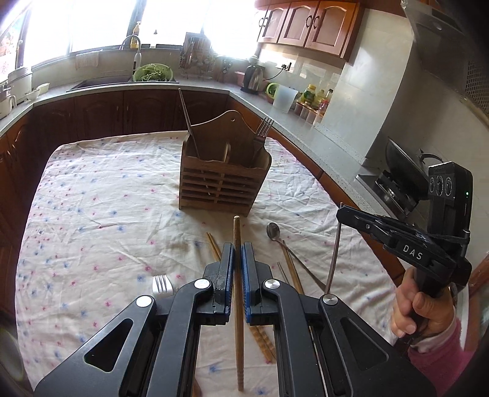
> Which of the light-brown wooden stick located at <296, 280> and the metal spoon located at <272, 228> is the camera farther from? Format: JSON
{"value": "metal spoon"}
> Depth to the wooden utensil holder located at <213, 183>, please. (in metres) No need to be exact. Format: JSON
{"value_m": 0.33}
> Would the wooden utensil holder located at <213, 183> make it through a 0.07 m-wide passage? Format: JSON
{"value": false}
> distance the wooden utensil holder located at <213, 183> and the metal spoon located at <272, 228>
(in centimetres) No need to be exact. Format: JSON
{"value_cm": 14}
